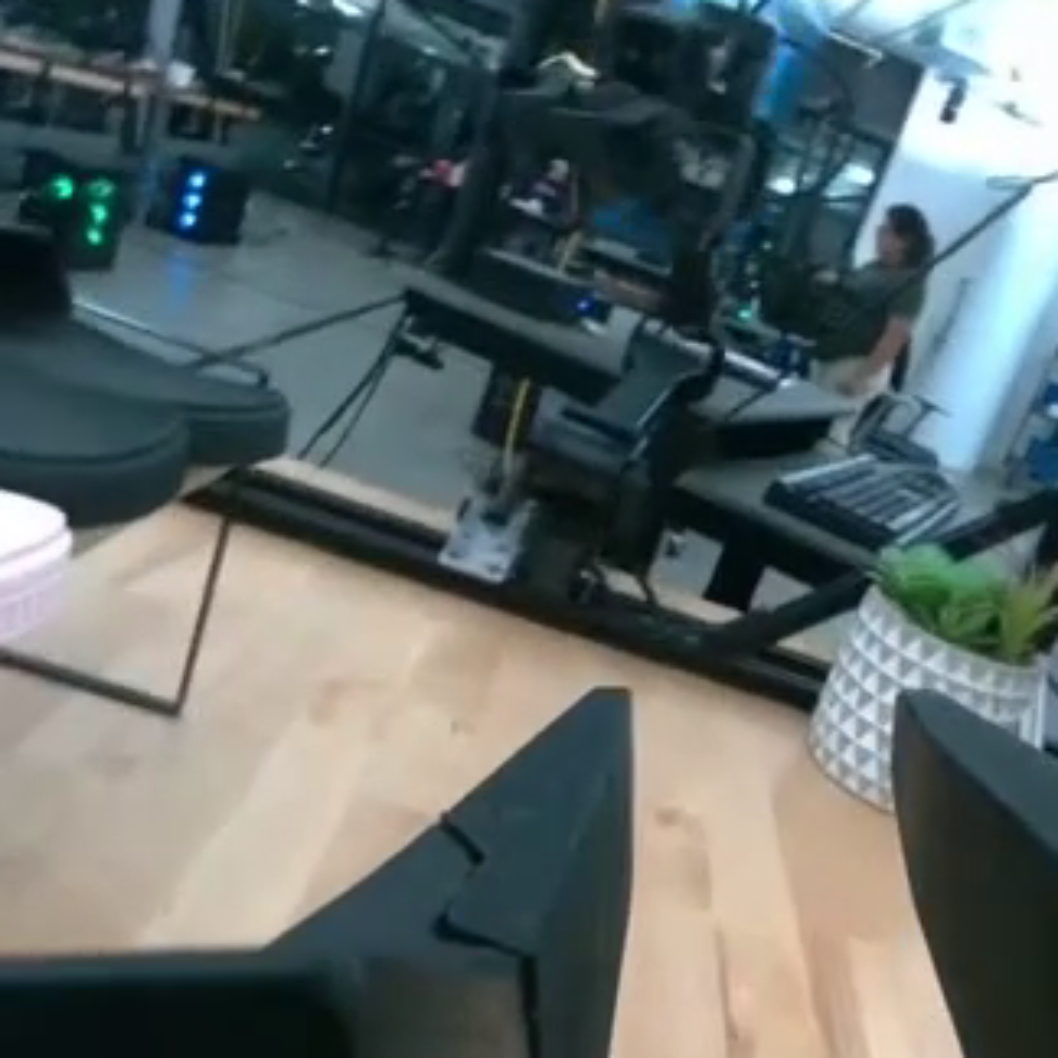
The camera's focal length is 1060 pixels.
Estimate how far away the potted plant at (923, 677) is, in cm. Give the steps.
Real size ≈ 13.7 cm
Edge pixels: (837, 660), (1042, 701)
Size in the image = √((1042 − 837)² + (701 − 660)²) = 209 px
Distance = focal length × real size / size in the image = 1060 × 13.7 / 209 = 69.5 cm
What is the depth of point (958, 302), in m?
4.471
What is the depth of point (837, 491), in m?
1.156
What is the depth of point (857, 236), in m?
4.380
